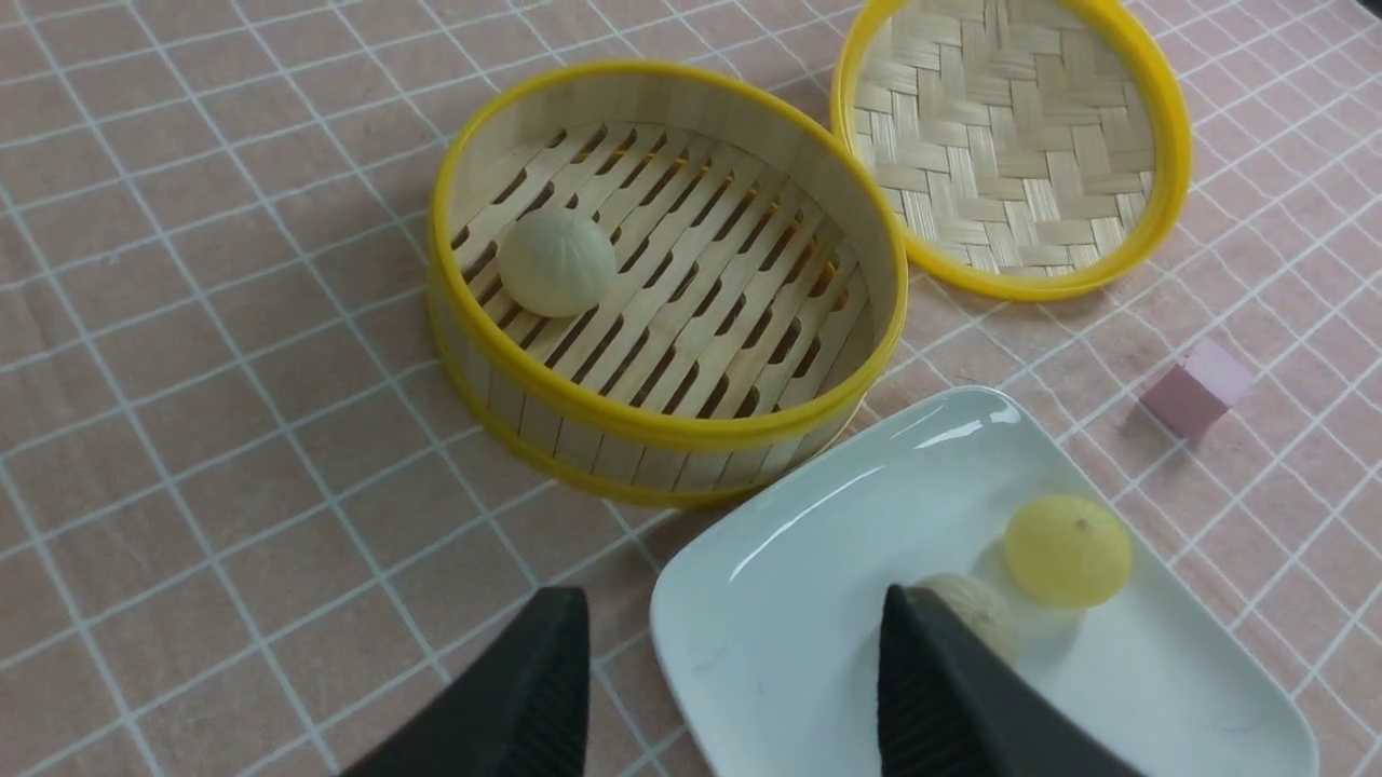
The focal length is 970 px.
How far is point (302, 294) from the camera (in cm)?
43.3
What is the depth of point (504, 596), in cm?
38.3
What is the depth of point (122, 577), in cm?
35.1
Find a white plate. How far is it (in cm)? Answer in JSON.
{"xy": [890, 514], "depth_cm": 44.4}
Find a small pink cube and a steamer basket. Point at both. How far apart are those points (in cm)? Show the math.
Small pink cube: pixel (1206, 381), depth ≈ 50.9 cm
Steamer basket: pixel (664, 397), depth ≈ 41.5 cm
Gap across the image ≈ 27.8 cm
Depth gap = 50.9 − 41.5 = 9.4 cm
Total distance = √(gap across the image² + depth gap²) = √(27.8² + 9.4²) = 29.3 cm
